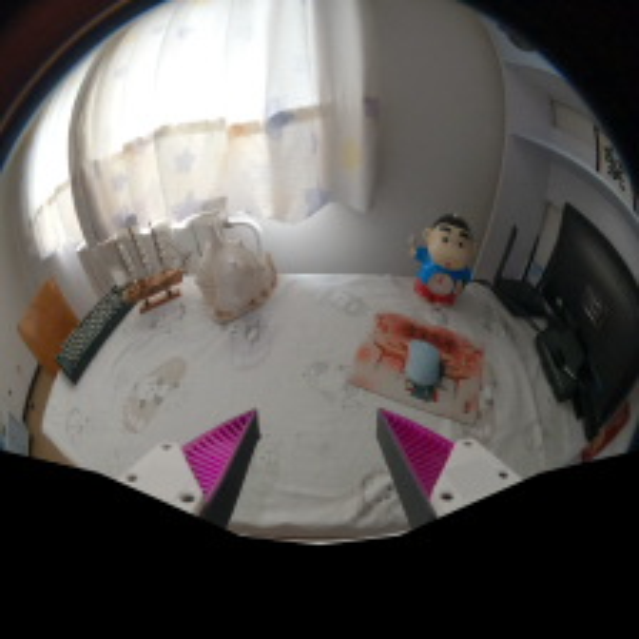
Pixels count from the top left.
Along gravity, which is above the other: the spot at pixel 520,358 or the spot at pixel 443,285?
the spot at pixel 443,285
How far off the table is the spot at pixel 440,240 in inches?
6.7 inches
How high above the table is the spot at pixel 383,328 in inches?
0.0 inches
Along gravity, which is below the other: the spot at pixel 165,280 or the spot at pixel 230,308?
the spot at pixel 230,308
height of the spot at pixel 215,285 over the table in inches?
2.9 inches
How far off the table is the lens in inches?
14.9 inches
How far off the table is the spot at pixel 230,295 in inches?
2.3 inches
